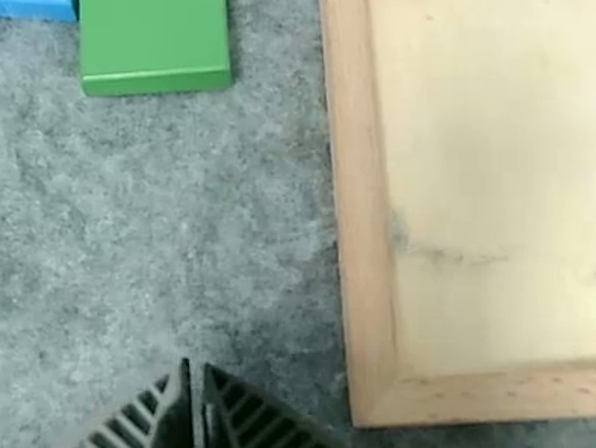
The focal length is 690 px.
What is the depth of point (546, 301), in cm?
14.0
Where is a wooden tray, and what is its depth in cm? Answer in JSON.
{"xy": [540, 88], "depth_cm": 14.6}
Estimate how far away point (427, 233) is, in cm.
14.1
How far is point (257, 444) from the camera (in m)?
0.102
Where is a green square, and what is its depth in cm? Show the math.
Location: (153, 5)
Edges: (81, 26), (226, 18)
Apparent size = √((226 − 81)² + (26 − 18)²) = 145 px
True size ≈ 3.0 cm
Distance = focal length × true size / apparent size = 690 × 3.0 / 145 = 14.3 cm
